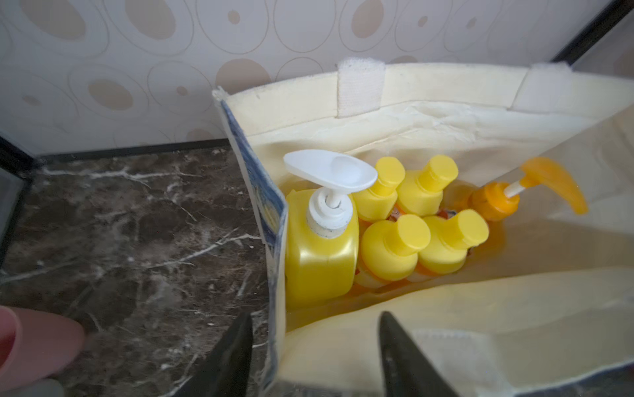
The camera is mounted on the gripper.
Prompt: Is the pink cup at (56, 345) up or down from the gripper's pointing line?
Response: You'd move down.

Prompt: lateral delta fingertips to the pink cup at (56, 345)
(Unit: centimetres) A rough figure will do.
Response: My estimate is 30 centimetres to the left.

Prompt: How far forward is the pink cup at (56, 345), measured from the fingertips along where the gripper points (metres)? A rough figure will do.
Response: 0.10 metres from the fingertips.

